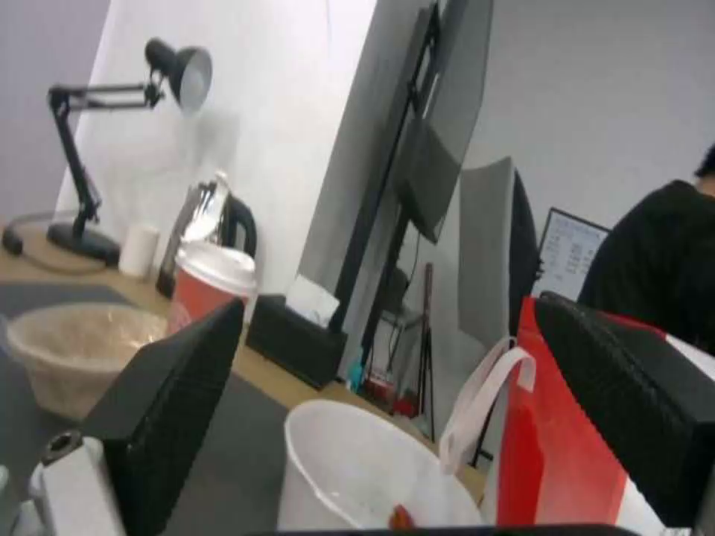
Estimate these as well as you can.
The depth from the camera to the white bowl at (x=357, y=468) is fifty-one centimetres.
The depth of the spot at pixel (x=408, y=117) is one hundred four centimetres.
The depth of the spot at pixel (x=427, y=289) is two hundred ninety-six centimetres.
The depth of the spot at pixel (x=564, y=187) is two hundred seventy-five centimetres.
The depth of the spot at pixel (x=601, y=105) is two hundred seventy centimetres.
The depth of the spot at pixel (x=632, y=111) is two hundred sixty-four centimetres.
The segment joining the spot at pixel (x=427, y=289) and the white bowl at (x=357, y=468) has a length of two hundred fifty-one centimetres.
